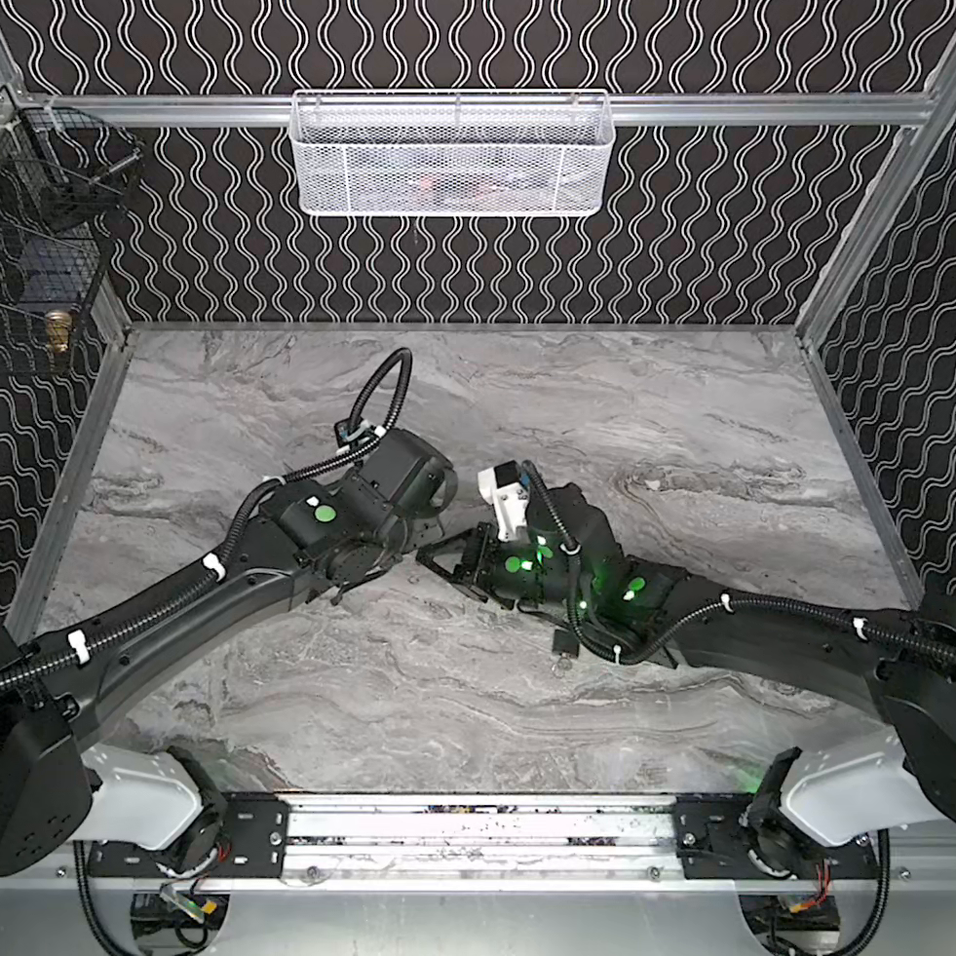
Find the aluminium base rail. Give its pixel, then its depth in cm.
(491, 840), 77.0 cm
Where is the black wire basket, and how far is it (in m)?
(8, 283), 0.948 m
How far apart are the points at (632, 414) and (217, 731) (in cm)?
71.5
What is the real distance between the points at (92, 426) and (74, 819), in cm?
79.7
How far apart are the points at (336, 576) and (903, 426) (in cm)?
87.9
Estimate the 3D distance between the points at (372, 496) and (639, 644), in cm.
26.0
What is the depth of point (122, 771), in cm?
54.2
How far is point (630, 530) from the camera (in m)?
0.99
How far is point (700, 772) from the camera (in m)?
0.81
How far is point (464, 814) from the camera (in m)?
0.79
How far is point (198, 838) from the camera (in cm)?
64.9
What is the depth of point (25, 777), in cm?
39.1
